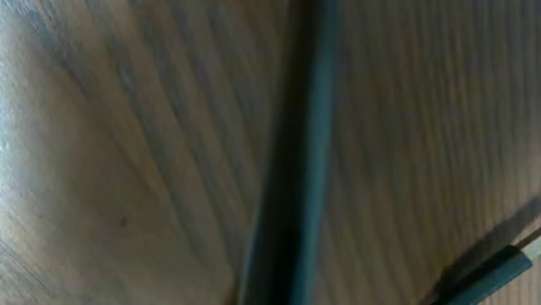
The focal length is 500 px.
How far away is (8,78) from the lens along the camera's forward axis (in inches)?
3.51

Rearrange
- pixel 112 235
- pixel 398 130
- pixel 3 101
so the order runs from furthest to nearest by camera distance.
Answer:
pixel 398 130 → pixel 112 235 → pixel 3 101

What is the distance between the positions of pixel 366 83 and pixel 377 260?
0.056 meters

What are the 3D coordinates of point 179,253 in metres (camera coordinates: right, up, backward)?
(-0.023, -0.025, -0.121)

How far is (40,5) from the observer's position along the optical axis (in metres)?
0.087

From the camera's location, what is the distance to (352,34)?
0.115m

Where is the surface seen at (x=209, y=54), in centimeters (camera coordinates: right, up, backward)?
(-1.3, 2.0, -10.4)

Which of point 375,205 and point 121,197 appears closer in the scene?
point 121,197

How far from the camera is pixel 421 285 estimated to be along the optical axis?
0.164m

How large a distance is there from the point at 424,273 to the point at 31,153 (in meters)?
0.123

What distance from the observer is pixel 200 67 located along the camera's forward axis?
0.104m

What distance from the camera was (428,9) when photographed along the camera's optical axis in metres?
0.121

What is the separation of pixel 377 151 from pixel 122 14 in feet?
0.237

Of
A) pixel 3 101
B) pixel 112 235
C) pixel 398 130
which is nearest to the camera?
pixel 3 101

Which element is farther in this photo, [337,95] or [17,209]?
[337,95]

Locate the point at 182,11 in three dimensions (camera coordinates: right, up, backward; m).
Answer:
(-0.017, 0.027, -0.098)

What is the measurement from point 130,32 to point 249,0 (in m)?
0.025

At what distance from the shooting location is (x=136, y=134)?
0.104 meters

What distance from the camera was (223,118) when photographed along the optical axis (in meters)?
0.111

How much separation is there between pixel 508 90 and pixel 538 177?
0.037 metres

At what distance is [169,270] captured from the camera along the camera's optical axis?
0.122 metres
